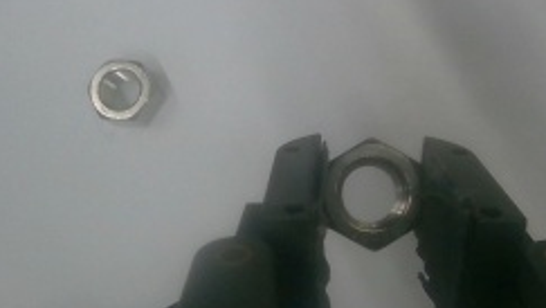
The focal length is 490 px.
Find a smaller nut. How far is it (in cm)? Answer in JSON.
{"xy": [120, 88], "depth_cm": 17.9}
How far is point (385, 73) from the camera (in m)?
0.181
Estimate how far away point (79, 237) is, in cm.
17.3
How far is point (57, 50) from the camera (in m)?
0.181
